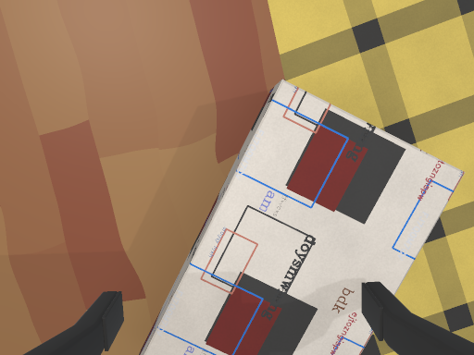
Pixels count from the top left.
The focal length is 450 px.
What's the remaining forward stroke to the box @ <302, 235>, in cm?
0.8cm.
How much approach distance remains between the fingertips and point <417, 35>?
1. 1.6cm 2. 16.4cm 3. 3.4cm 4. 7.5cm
4.
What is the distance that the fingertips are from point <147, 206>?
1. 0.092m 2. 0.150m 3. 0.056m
1.
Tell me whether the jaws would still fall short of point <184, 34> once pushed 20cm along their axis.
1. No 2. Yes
1.
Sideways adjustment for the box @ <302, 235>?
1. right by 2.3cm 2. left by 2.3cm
1.
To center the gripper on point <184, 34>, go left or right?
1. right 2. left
2.
